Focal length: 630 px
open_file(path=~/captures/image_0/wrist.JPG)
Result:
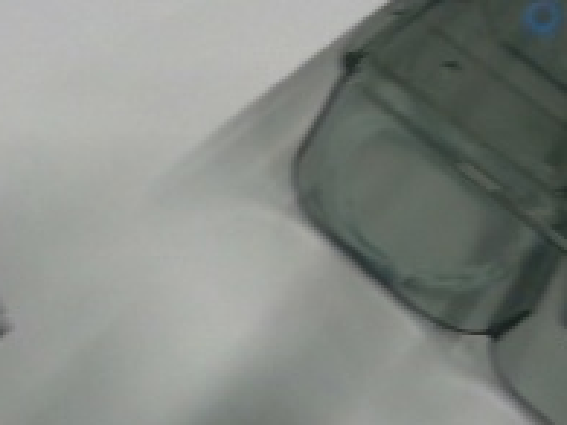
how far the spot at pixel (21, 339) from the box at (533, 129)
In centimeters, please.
16.9 cm
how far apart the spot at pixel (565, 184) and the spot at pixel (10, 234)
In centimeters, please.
15.9 cm
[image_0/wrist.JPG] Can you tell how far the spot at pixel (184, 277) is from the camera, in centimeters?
14.3 cm
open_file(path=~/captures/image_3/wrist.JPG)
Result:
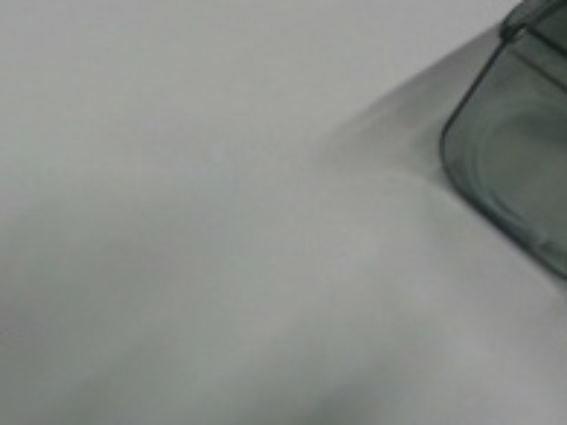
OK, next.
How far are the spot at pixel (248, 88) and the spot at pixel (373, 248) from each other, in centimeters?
6.0 cm
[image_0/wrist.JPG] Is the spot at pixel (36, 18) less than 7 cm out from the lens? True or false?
False
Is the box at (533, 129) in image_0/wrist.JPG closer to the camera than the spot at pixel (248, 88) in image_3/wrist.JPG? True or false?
False
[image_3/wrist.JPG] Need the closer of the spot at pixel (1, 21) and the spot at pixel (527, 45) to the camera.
The spot at pixel (527, 45)
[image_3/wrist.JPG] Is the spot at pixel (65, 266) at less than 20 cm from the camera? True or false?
True
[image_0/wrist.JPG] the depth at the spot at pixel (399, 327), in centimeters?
15.6 cm
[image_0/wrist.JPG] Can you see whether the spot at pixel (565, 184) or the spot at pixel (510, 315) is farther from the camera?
The spot at pixel (565, 184)
